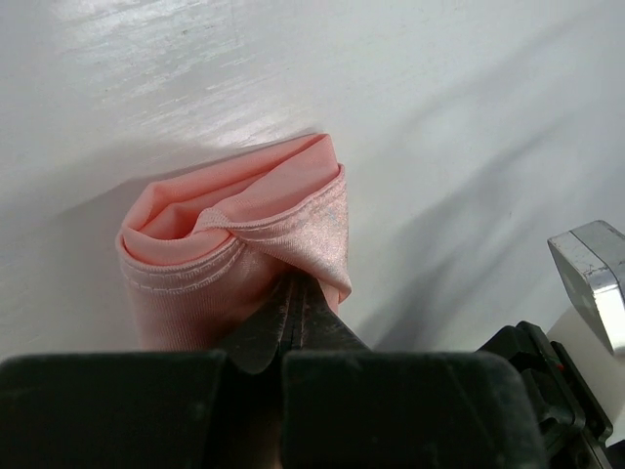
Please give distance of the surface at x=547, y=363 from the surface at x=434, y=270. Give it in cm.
Around 7.8 centimetres.
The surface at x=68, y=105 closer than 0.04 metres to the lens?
Nope
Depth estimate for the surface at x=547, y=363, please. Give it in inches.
About 6.3 inches from the camera.
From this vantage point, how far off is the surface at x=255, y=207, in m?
It's roughly 0.107 metres from the lens.
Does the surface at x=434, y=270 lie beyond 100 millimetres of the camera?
Yep
